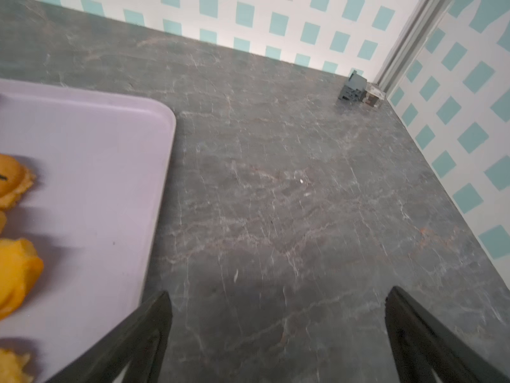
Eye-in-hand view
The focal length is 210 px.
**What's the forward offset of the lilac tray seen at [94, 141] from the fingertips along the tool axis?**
That'd be 120 millimeters.

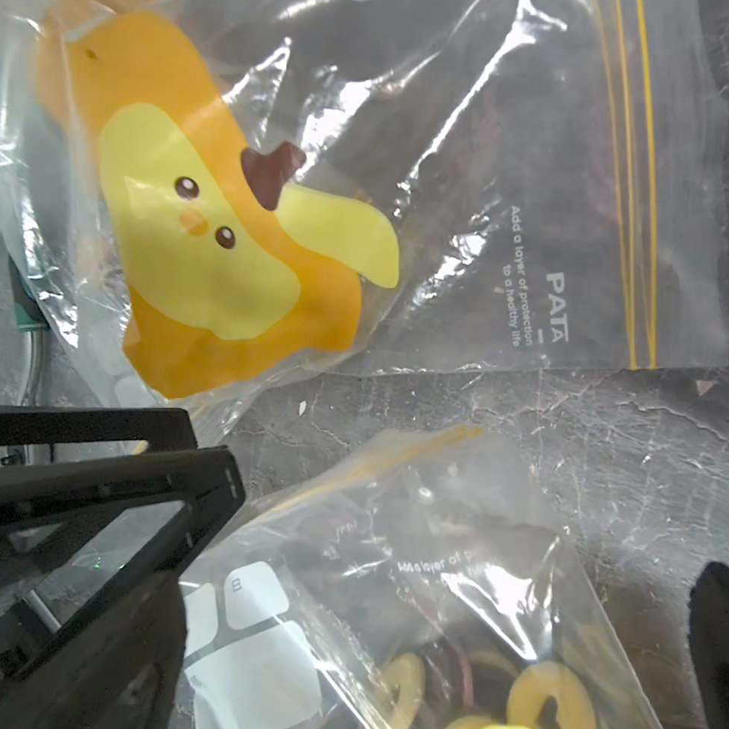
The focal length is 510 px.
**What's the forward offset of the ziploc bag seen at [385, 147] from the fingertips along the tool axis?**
That'd be 104 millimeters.

